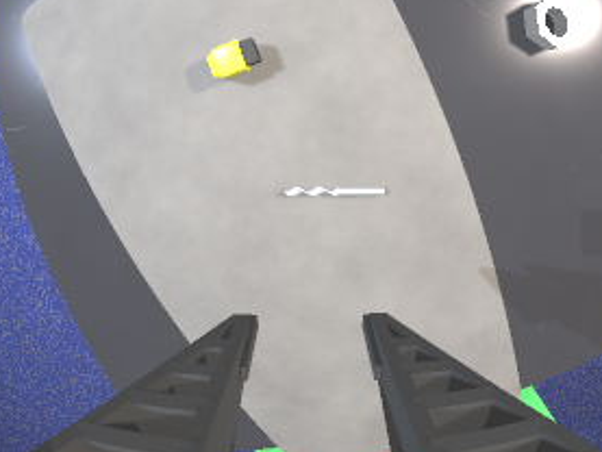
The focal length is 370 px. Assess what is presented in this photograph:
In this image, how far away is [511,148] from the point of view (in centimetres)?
22.0

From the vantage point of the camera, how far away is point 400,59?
0.671ft

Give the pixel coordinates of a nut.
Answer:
(559,20)

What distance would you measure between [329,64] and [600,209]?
0.243 m

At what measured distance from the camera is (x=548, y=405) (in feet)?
4.239

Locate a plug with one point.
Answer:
[233,57]

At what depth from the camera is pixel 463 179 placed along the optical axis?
22.8 centimetres

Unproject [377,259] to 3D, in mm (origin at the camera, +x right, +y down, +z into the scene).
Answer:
(52, 23, 248)

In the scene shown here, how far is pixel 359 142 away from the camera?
22.3 centimetres

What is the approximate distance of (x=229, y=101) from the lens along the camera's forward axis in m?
0.217

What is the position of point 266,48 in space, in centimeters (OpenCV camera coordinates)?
(-2.2, -10.6, 20.5)

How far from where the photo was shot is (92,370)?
49.86 inches

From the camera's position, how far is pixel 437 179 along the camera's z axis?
229mm

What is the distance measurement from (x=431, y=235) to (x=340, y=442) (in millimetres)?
221

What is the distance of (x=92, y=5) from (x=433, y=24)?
0.748 feet
